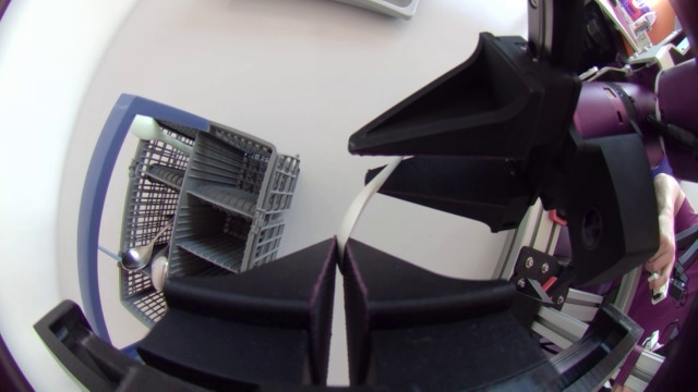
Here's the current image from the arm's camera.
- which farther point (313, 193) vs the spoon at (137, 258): point (313, 193)
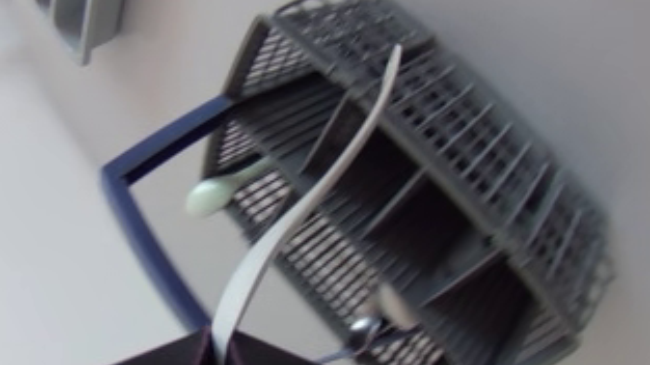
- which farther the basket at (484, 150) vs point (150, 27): point (150, 27)
